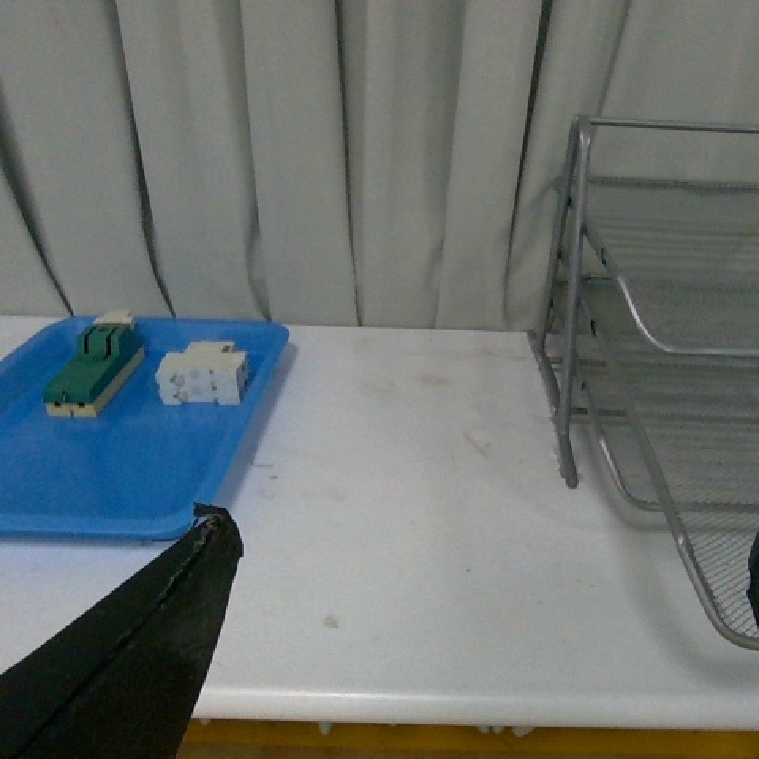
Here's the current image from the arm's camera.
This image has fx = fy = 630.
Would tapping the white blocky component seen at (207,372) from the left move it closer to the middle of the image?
Yes
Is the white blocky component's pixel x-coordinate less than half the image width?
Yes
